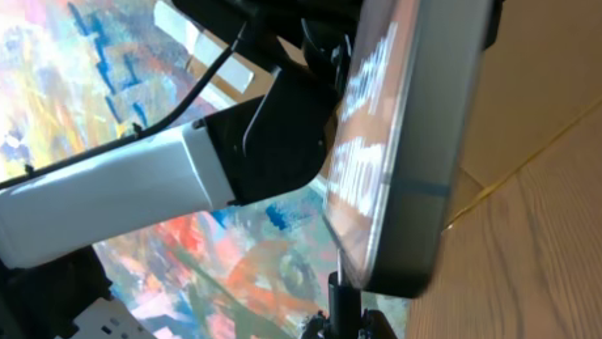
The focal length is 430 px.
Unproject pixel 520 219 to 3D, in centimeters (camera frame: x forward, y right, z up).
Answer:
(60.2, 32.6, -7.4)

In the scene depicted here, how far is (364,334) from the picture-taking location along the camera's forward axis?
0.265 feet

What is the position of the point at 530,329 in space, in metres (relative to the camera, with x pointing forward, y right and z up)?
(0.427, 0.247, -0.171)

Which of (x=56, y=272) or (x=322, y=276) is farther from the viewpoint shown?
(x=322, y=276)

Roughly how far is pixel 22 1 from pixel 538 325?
113.3 centimetres

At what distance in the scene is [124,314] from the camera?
1.169 feet

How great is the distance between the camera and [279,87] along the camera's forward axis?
0.743 feet

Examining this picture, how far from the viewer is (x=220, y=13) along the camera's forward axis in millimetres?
241

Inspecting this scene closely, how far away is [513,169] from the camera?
734 mm

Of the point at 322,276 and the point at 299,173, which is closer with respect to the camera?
the point at 299,173

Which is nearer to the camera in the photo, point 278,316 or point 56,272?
point 56,272

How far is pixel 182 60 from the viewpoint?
89.1cm

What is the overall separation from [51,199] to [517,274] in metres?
0.507

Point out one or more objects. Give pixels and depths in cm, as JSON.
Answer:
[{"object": "charger plug", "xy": [342, 301], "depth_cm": 8.5}]

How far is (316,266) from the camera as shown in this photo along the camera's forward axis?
989mm

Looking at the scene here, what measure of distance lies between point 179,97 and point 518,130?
668mm

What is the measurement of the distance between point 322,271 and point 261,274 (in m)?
0.164

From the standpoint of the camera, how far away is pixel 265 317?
3.634ft
